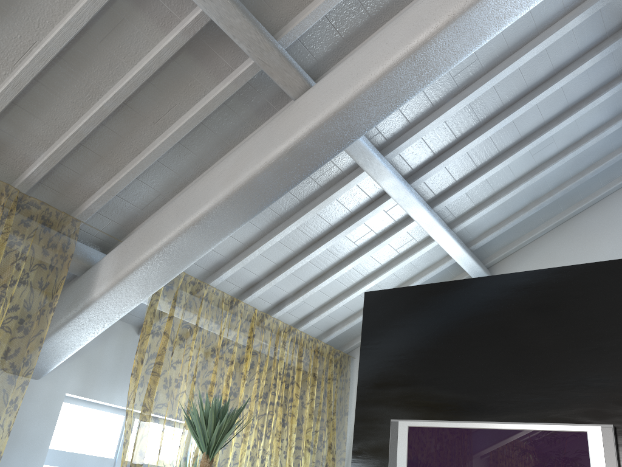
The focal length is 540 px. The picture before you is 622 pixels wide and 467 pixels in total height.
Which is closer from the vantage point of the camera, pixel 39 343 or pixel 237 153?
pixel 237 153

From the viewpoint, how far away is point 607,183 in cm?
513

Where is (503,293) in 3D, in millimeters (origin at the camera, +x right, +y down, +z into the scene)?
(1292, 401, 3610)

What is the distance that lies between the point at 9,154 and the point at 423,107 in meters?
2.74

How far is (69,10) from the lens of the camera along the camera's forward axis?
9.10 ft

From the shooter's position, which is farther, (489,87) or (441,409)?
(489,87)

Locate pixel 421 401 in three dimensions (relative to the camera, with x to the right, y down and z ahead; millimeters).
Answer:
(742, 1127, 3626)

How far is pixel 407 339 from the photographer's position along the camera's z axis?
3884mm

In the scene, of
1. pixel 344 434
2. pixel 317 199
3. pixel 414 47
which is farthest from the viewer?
pixel 344 434

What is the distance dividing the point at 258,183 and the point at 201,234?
0.52m

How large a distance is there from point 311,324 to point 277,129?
279cm

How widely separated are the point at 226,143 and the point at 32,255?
6.27 m

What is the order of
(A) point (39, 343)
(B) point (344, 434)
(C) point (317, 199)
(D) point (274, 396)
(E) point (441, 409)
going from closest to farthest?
(E) point (441, 409) → (C) point (317, 199) → (A) point (39, 343) → (D) point (274, 396) → (B) point (344, 434)

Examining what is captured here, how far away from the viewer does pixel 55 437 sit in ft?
14.0

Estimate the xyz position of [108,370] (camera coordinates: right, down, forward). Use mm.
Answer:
(-1715, 1155, 4561)

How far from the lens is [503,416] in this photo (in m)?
3.28

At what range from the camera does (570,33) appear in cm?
371

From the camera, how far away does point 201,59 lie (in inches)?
124

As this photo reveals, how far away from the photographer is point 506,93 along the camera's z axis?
396 centimetres

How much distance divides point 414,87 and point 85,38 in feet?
5.90

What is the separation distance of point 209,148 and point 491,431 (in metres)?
2.53

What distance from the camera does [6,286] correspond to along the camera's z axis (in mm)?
8389

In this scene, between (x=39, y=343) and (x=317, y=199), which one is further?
(x=39, y=343)
